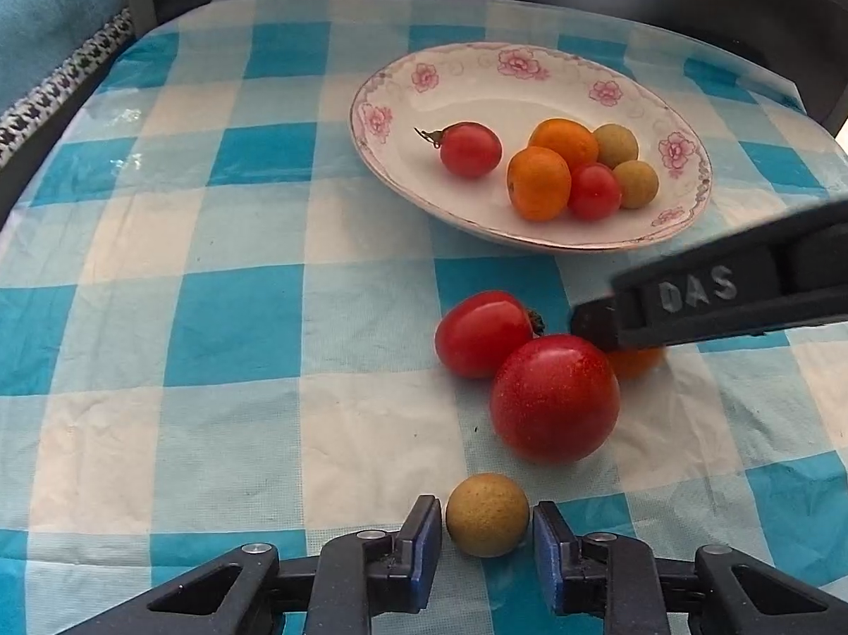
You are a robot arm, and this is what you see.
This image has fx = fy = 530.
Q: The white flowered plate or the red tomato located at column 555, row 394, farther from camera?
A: The white flowered plate
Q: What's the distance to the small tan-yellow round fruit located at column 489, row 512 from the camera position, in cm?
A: 14.7cm
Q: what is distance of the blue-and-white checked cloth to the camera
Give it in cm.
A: 17.7cm
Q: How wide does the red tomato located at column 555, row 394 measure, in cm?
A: 4.1cm
